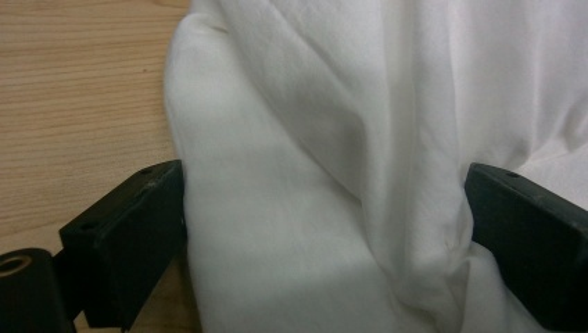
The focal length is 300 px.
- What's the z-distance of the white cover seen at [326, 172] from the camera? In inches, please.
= 3.8
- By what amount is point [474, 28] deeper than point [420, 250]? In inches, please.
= 1.3
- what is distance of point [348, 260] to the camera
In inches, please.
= 3.4
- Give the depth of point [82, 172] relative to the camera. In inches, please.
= 4.2
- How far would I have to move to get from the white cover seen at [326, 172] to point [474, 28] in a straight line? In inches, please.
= 3.2
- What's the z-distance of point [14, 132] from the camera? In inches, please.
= 4.3
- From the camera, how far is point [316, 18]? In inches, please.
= 3.7
